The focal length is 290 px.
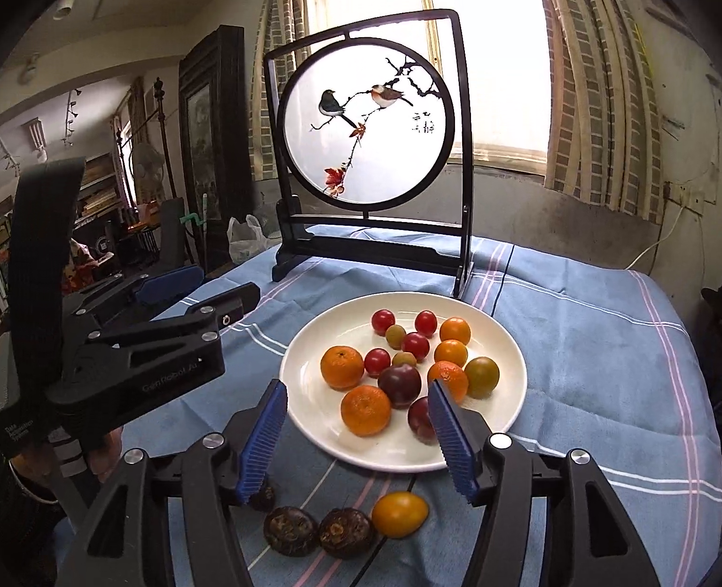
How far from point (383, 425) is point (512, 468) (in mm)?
184

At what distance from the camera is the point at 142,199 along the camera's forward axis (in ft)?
7.989

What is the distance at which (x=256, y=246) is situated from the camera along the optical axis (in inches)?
49.83

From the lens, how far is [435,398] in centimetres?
10.8

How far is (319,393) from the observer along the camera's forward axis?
0.936 feet

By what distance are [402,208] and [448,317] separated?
0.920 meters

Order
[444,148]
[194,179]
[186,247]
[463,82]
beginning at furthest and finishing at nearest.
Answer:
[186,247]
[194,179]
[444,148]
[463,82]

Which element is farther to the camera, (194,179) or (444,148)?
(194,179)

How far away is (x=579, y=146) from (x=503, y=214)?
42.3cm

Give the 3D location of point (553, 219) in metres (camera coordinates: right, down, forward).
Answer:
(0.697, -0.280, 0.861)

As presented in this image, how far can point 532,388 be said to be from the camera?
0.265 m

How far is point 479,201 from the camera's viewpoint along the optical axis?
100.0 cm

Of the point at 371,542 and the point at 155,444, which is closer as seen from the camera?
the point at 371,542

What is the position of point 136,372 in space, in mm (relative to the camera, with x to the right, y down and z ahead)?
(-84, 28, 81)

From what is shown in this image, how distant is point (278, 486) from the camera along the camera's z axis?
7.95 inches

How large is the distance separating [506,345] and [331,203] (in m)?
0.358

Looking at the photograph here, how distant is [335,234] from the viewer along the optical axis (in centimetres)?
69.4

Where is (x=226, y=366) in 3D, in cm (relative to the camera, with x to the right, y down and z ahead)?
(-17.4, 9.2, 33.6)

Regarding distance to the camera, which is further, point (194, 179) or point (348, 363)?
point (194, 179)

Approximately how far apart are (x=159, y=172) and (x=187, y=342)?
2.448 metres

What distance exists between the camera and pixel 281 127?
440mm

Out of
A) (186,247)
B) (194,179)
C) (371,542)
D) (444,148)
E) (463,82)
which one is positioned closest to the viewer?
(371,542)

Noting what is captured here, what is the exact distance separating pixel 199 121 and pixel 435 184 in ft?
4.713
